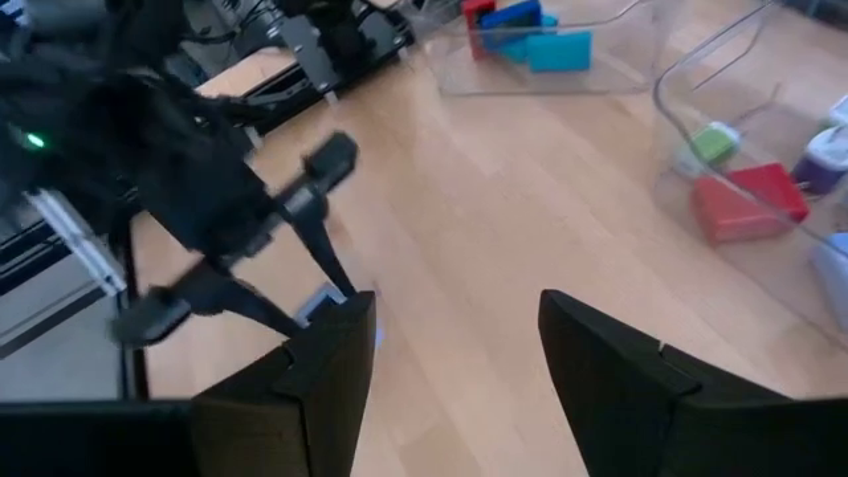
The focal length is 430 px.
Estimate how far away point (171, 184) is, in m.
0.220
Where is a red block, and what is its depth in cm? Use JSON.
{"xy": [734, 219], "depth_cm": 30.2}
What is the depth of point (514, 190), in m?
0.395
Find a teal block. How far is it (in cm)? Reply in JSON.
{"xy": [558, 52], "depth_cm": 43.7}
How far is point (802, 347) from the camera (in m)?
0.272
